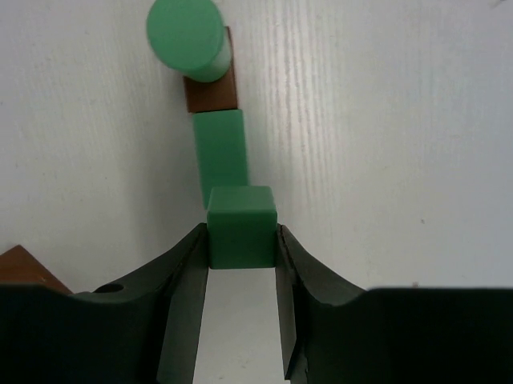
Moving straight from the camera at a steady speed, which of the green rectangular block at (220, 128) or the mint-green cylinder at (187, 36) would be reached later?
the green rectangular block
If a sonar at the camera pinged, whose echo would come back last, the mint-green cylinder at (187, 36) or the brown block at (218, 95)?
the brown block
